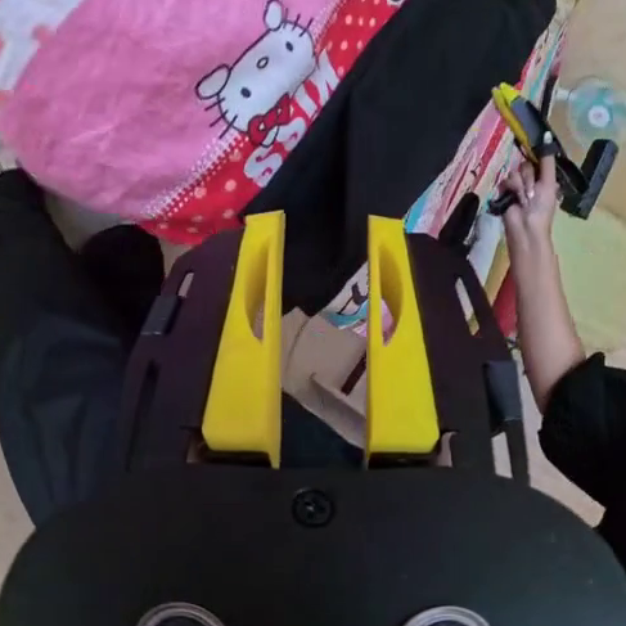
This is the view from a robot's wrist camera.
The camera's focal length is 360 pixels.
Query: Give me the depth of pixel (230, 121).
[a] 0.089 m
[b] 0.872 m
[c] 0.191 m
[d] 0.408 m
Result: [c] 0.191 m
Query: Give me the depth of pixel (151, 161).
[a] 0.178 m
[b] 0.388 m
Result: [a] 0.178 m
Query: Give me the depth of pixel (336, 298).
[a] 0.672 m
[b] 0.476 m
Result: [b] 0.476 m
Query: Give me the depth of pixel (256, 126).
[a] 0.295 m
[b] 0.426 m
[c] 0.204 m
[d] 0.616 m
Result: [c] 0.204 m
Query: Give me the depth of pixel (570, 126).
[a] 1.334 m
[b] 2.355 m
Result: [a] 1.334 m
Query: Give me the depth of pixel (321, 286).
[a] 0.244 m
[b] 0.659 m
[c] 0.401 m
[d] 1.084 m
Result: [c] 0.401 m
